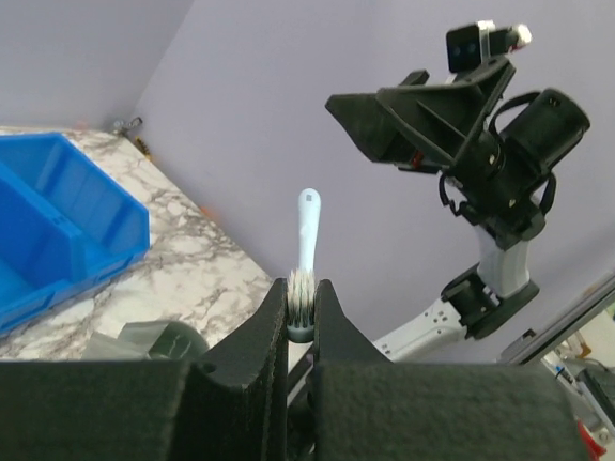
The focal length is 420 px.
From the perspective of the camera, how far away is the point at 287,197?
97.0 centimetres

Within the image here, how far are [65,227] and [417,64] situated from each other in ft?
2.18

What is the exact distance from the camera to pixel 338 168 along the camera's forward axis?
0.91 m

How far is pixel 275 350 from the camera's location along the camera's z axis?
0.09 m

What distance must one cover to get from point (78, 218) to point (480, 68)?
2.229ft

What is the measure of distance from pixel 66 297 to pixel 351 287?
1.857 ft

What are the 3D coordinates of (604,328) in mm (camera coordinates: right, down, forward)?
(2276, 753, 3078)

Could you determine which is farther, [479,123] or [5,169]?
[5,169]

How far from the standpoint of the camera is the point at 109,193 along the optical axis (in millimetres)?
705

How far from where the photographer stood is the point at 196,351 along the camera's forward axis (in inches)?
22.05

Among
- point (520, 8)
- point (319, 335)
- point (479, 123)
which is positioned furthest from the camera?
point (520, 8)

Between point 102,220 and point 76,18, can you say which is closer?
point 102,220

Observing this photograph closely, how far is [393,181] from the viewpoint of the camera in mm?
866

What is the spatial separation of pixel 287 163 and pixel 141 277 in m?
0.40

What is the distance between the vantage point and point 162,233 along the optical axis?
87.3 centimetres

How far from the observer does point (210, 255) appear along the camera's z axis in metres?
0.92

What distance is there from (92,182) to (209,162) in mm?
356

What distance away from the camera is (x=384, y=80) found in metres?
0.83

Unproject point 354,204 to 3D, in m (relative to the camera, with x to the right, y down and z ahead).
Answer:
(0.103, -0.056, 0.909)

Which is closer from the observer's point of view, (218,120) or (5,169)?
(5,169)

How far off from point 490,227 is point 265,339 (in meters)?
0.43

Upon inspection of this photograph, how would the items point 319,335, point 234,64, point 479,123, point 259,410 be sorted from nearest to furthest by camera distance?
point 259,410 < point 319,335 < point 479,123 < point 234,64

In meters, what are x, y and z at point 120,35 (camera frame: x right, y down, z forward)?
(-0.389, -0.405, 0.886)
